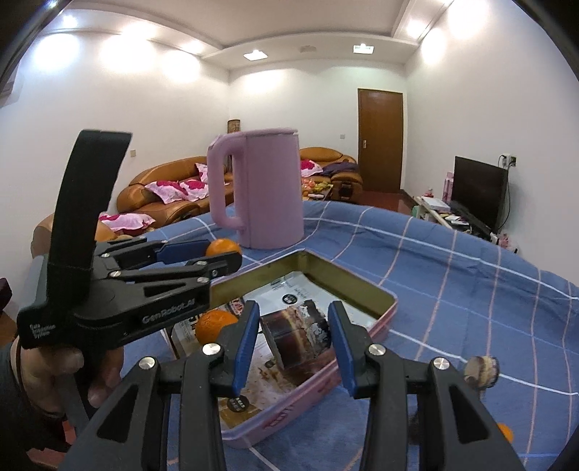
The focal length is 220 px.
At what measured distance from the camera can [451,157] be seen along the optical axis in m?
1.854

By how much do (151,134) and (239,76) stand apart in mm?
2565

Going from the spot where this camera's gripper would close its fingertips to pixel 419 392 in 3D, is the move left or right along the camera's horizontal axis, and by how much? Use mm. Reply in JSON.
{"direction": "right", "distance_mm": 45}

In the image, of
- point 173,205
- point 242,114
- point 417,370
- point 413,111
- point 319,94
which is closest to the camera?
point 417,370

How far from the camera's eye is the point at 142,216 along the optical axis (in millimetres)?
1394

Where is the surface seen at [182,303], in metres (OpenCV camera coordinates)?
(-0.058, 0.029, 0.105)

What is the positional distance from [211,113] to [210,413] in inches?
177.63

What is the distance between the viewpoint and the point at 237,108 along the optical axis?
386.0 cm

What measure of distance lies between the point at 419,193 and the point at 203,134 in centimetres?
378.9

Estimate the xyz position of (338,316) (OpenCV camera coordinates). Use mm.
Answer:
(22, 31, 100)

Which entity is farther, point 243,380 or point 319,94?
point 319,94

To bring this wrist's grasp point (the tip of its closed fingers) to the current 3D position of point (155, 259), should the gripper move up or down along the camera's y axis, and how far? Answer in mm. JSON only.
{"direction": "up", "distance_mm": 28}

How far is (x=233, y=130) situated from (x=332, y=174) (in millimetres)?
2374

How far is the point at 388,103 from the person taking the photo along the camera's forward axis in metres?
3.280

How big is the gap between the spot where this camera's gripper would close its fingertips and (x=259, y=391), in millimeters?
98

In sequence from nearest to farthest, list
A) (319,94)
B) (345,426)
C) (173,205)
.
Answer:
(345,426)
(173,205)
(319,94)

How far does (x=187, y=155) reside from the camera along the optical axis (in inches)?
120.32

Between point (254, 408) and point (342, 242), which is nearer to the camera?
point (254, 408)

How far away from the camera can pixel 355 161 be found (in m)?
3.713

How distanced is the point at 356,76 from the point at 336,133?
1.317 m

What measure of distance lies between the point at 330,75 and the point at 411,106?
5.360ft

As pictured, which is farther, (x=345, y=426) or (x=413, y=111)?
(x=413, y=111)

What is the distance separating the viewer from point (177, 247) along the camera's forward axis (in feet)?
0.591

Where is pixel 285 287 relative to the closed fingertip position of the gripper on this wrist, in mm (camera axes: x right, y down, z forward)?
(-10, 14, 164)

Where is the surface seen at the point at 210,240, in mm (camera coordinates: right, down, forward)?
(-166, -19, 432)

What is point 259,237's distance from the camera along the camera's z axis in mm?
400

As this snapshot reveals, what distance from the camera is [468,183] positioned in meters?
1.333
